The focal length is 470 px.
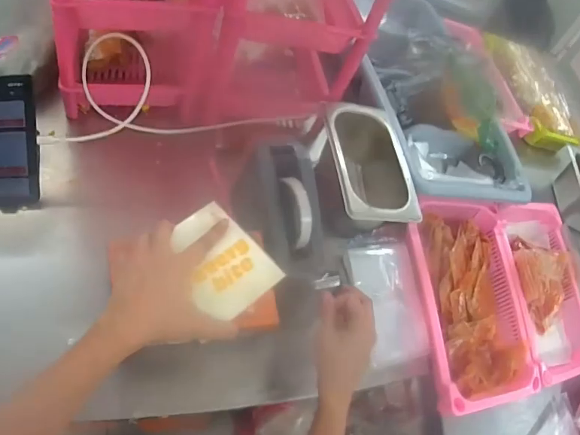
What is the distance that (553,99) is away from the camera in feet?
3.08

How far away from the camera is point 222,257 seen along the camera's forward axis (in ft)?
1.48

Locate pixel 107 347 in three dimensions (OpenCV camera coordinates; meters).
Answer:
(-0.147, 0.107, 0.348)

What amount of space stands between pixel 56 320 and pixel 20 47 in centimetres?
37.5

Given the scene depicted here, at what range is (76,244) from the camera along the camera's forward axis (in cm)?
52.8

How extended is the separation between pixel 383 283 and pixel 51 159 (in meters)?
0.47

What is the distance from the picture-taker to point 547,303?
27.86 inches

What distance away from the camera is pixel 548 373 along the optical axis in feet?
1.98

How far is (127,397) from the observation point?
511 millimetres

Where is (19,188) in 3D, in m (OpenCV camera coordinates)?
(-0.323, -0.042, 0.492)

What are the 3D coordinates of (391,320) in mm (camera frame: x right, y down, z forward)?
(138, 129, 592)

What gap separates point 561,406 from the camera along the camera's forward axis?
0.64 meters

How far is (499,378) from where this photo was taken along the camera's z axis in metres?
0.57

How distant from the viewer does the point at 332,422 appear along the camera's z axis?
1.385ft
